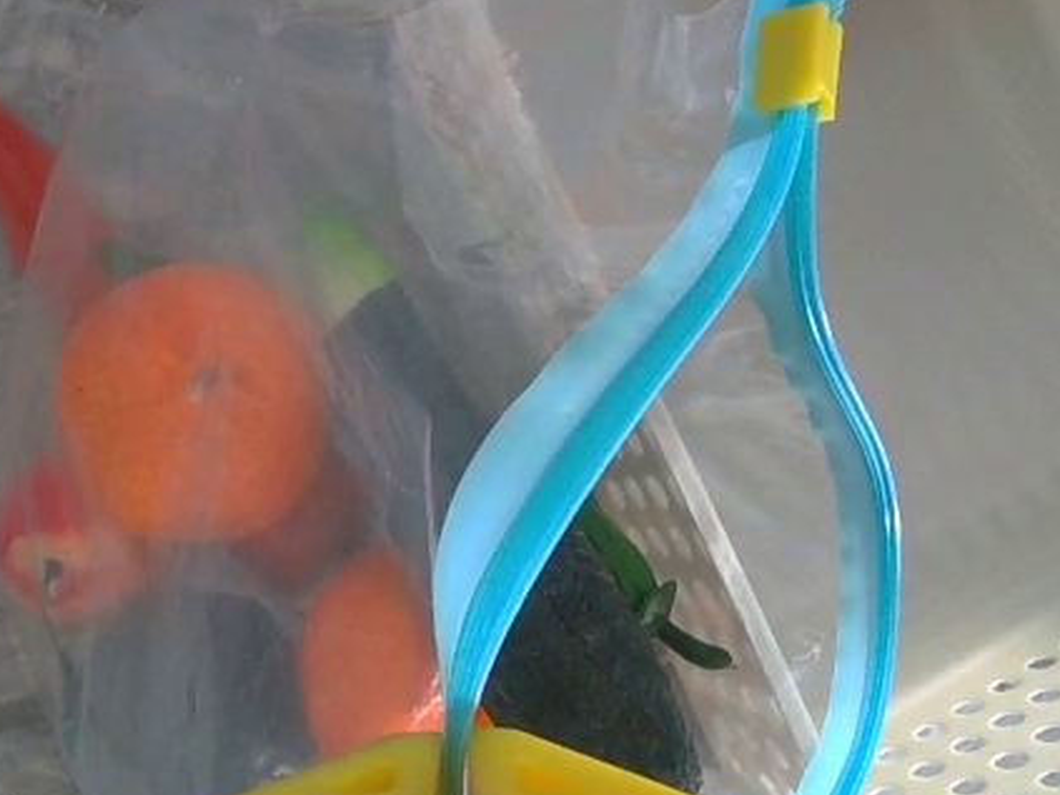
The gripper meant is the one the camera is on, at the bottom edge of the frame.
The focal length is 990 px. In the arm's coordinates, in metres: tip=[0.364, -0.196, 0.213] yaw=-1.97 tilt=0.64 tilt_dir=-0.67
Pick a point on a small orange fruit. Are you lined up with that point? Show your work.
Small orange fruit: pixel (367, 650)
Going straight down, the gripper lands at: (331, 660)
Error right in the picture ≈ 0.008 m
Error up in the picture ≈ 0.002 m
Picture right, in the arm's axes = (cos(yaw), sin(yaw)) = (cos(-1.97), sin(-1.97)) = (-0.389, -0.921)
Picture up, in the arm's axes = (-sin(yaw), cos(yaw)) = (0.921, -0.389)
Move = error right × picture right + error up × picture up = 0.008 × (-0.389, -0.921) + 0.002 × (0.921, -0.389) = (-0.001, -0.008) m
Goal = tip + move = (0.364, -0.196) + (-0.001, -0.008) = (0.363, -0.204) m
Length of the move = √((-0.001)² + (-0.008)²) = 0.008 m
Lined up (within 0.02 m)? 0.008 < 0.02, so yes
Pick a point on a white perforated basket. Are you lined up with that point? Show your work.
White perforated basket: pixel (1053, 460)
Going straight down, the gripper lands at: (331, 660)
Error right in the picture ≈ 0.251 m
Error up in the picture ≈ 0.059 m
Picture right, in the arm's axes = (cos(yaw), sin(yaw)) = (cos(-1.97), sin(-1.97)) = (-0.389, -0.921)
Picture up, in the arm's axes = (-sin(yaw), cos(yaw)) = (0.921, -0.389)
Move = error right × picture right + error up × picture up = 0.251 × (-0.389, -0.921) + 0.059 × (0.921, -0.389) = (-0.043, -0.254) m
Goal = tip + move = (0.364, -0.196) + (-0.043, -0.254) = (0.321, -0.450) m
Length of the move = √((-0.043)² + (-0.254)²) = 0.258 m
Lined up (within 0.02 m)? 0.258 ≥ 0.02, so no
